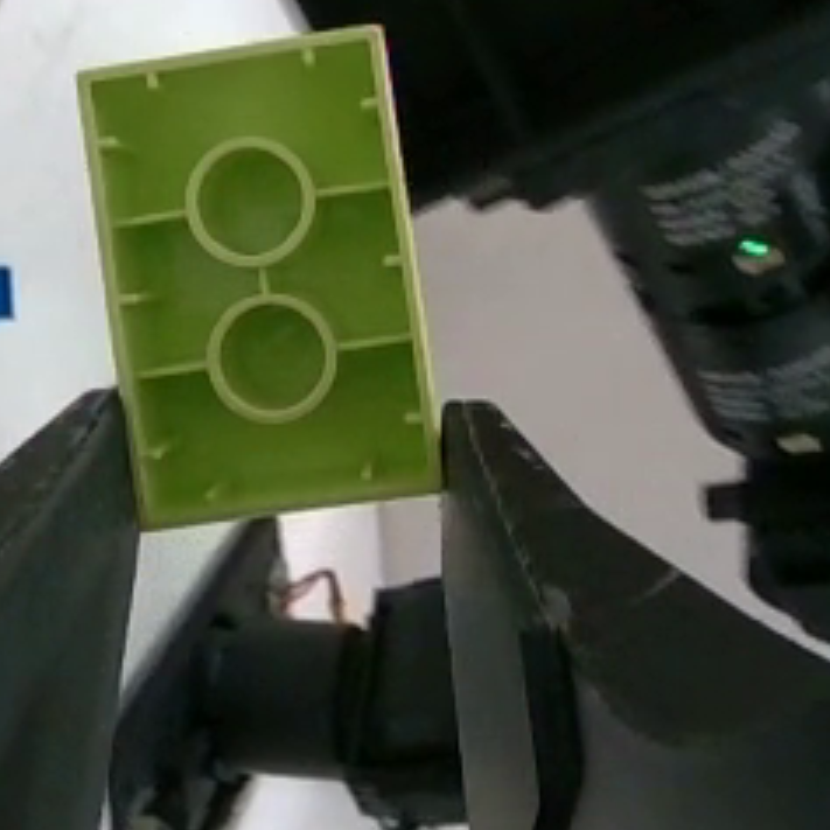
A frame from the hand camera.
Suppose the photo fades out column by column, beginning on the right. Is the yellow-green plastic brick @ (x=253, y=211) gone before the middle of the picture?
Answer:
no
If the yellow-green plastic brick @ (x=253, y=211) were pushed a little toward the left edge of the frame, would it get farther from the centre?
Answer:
yes
